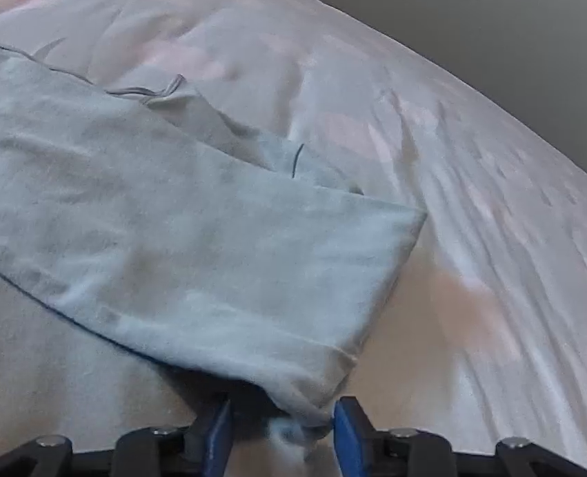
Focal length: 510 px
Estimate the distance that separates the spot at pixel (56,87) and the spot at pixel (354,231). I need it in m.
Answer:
0.172
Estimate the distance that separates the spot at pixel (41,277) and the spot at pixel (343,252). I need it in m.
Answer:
0.126
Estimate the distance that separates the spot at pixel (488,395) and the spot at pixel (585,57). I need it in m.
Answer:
1.896
